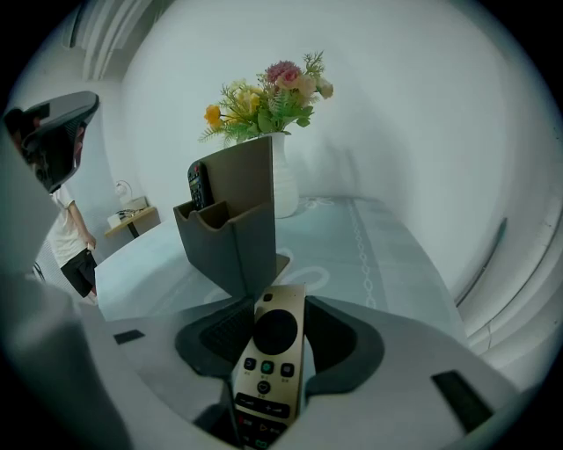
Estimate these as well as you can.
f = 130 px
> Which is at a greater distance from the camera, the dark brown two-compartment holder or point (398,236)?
Point (398,236).
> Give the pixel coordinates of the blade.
Not in this picture.
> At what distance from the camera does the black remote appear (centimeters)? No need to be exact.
About 17 cm.
